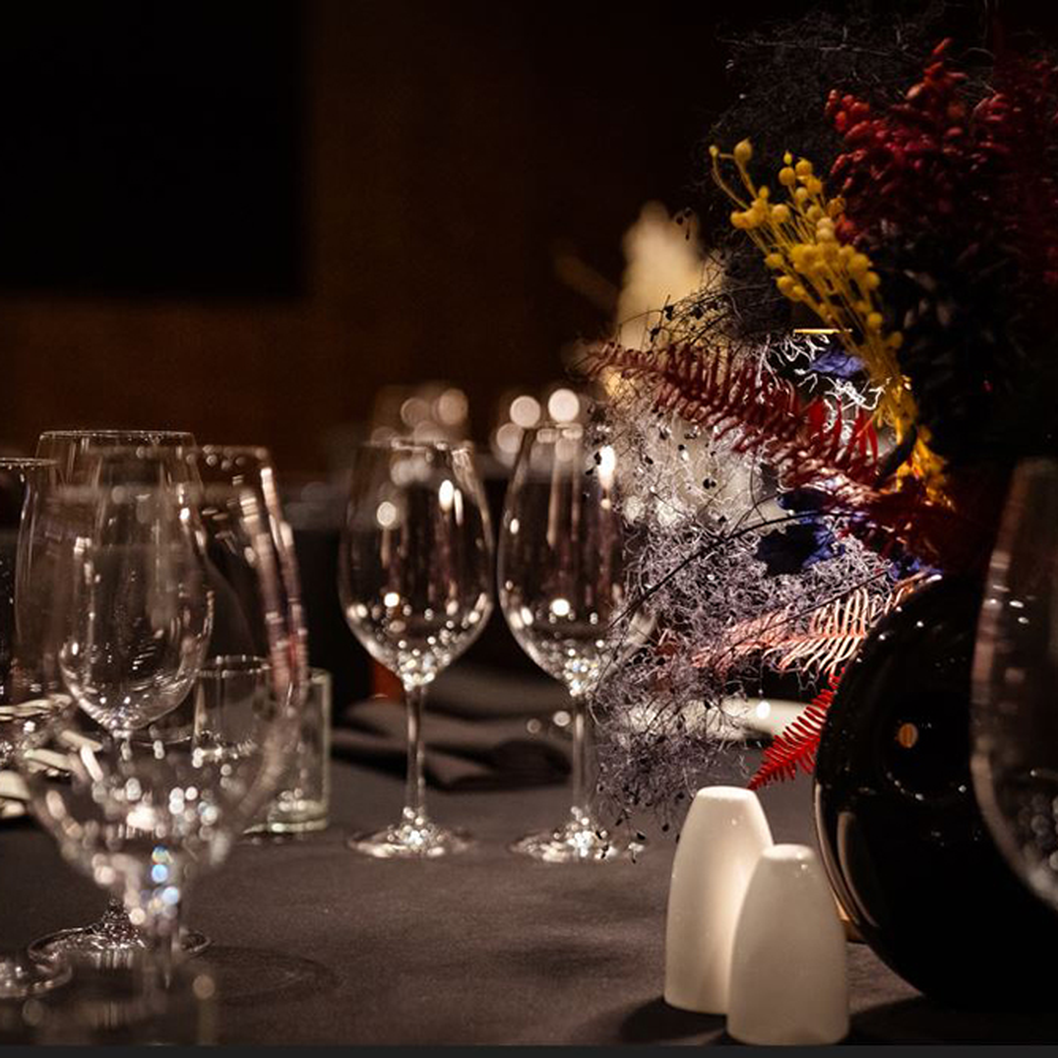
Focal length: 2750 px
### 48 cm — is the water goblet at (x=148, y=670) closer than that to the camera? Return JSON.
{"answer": false}

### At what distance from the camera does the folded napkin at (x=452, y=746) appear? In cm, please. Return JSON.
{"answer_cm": 143.7}

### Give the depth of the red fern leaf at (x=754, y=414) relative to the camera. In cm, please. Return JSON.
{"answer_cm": 97.7}

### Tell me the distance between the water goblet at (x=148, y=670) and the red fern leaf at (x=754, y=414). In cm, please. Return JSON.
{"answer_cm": 23.4}

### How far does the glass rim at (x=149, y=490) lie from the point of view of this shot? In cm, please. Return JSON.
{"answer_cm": 94.1}

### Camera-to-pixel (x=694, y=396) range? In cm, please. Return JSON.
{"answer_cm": 98.1}

